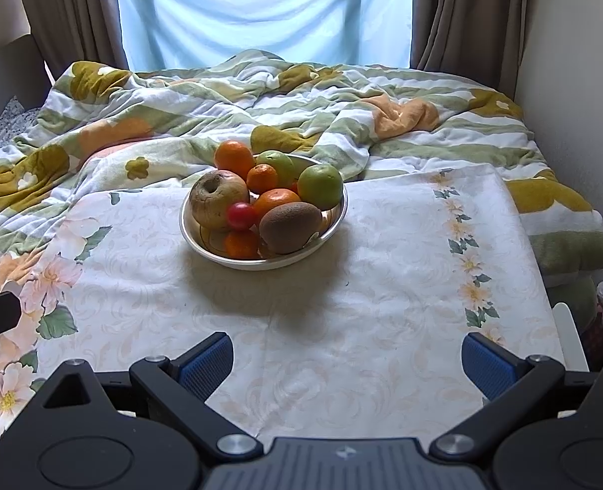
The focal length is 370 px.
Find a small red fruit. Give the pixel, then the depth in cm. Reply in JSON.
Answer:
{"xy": [241, 216], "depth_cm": 37.8}

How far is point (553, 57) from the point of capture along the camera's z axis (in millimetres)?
877

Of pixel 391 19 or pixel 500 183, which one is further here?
pixel 391 19

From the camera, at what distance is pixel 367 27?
1.363 metres

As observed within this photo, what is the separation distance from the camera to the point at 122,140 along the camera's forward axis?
37.05 inches

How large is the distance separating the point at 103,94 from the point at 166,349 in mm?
1010

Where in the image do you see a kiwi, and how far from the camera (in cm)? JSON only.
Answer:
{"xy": [291, 226], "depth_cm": 35.0}

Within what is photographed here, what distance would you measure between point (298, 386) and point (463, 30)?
56.20 inches

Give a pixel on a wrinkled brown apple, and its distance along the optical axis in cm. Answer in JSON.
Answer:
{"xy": [217, 198], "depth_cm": 39.0}

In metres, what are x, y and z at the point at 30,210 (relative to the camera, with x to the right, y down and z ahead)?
(-0.757, -0.096, 0.825)

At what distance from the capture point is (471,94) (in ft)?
3.371

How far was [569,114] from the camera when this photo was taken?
2.772ft

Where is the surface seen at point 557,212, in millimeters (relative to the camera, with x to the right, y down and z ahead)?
(447, -60, 541)

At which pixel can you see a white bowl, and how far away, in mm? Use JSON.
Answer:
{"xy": [260, 261], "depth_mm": 359}

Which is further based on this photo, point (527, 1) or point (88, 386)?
point (527, 1)

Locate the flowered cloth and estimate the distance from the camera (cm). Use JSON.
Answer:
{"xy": [390, 251], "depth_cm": 40.2}

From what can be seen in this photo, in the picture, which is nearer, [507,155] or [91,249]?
[91,249]

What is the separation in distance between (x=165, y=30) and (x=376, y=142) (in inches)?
46.87

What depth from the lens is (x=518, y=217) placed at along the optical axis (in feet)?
1.327

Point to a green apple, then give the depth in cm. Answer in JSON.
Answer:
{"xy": [321, 185], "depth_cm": 39.6}

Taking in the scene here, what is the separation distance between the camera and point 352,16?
1.331 m

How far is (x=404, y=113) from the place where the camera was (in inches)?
36.67

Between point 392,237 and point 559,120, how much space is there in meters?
0.930
